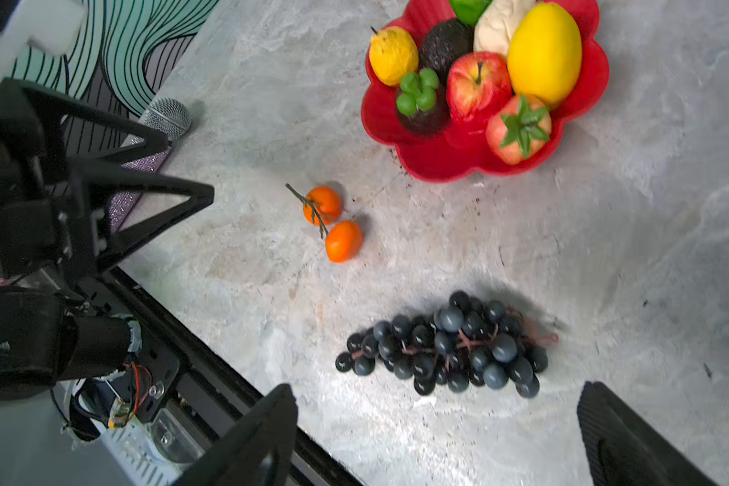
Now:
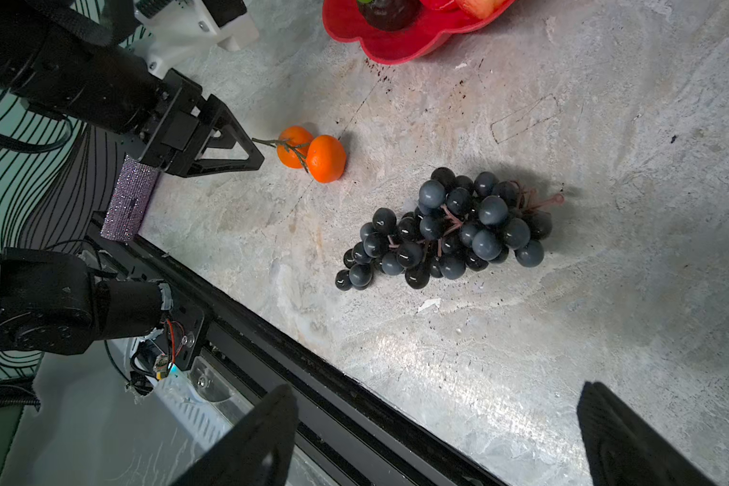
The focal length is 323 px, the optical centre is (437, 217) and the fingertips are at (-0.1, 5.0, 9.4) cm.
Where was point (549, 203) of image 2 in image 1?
[546, 340]
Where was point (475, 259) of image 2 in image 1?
[478, 378]
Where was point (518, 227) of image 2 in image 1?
[524, 366]
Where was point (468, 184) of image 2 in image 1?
[478, 307]
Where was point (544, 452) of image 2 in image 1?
out of view
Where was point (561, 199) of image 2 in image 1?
[556, 338]
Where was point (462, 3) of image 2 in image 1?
[495, 150]
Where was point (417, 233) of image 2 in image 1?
[430, 345]
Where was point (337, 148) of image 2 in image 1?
[356, 233]
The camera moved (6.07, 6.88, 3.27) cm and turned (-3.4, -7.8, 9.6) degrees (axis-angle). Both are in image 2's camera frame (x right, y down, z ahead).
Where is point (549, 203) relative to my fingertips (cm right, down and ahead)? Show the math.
In image 1: (546, 340)
Lens distortion: small, but non-square pixels can throw off triangulation
Depth ≈ 21.9 cm
Right of the camera = (x - centre x) * depth / focal length = (549 - 437) * 21.9 / 323 = 7.6 cm
Down from the camera = (y - centre y) * depth / focal length = (203 - 217) * 21.9 / 323 = -0.9 cm
From the fingertips = (right, down, depth) - fingertips = (7.6, -0.9, 21.9) - (-0.1, 5.0, 9.4) = (7.7, -5.9, 12.5) cm
Would the fingertips close on that exact spot? no
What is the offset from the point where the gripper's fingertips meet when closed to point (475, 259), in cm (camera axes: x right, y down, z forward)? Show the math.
In image 1: (478, 378)
Lens distortion: small, but non-square pixels can throw off triangulation
Depth ≈ 22.6 cm
Right of the camera = (x - centre x) * depth / focal length = (475 - 437) * 22.6 / 323 = 2.7 cm
Down from the camera = (y - centre y) * depth / focal length = (259 - 217) * 22.6 / 323 = 2.9 cm
From the fingertips = (right, down, depth) - fingertips = (2.7, 2.9, 22.6) - (-0.1, 5.0, 9.4) = (2.8, -2.1, 13.2) cm
Would the fingertips close on that exact spot? no
